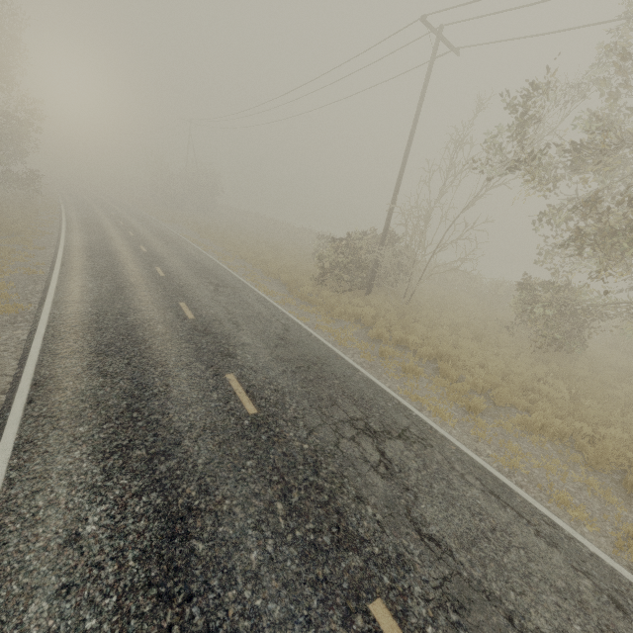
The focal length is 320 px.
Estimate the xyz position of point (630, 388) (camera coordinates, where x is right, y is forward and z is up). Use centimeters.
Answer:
(1040, 1048, -238)

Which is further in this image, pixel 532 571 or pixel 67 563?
pixel 532 571

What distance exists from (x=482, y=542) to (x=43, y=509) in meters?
5.79

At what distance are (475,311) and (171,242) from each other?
64.4ft

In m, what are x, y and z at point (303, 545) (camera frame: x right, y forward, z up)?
(-0.17, 3.96, -2.86)

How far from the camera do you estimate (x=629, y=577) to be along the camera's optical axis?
4.44 meters

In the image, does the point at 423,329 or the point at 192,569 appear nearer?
the point at 192,569

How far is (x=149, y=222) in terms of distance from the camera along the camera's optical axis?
94.7ft

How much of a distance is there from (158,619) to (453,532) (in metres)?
3.77

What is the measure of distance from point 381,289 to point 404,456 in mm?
13744

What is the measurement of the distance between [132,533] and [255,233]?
33578 millimetres

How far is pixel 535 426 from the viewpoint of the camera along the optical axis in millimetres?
7562

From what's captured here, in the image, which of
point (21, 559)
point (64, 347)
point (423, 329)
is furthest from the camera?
point (423, 329)

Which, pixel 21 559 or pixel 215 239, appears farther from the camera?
pixel 215 239

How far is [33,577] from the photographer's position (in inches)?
129

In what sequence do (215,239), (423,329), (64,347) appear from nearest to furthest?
(64,347) < (423,329) < (215,239)

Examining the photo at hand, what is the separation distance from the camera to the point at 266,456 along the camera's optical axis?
5203 millimetres

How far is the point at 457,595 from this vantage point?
3721 mm

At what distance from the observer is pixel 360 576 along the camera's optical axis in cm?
373

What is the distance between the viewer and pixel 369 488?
497 cm

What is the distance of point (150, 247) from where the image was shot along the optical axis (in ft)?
60.8

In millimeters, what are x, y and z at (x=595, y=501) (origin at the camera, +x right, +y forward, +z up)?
(5211, 5902, -3458)
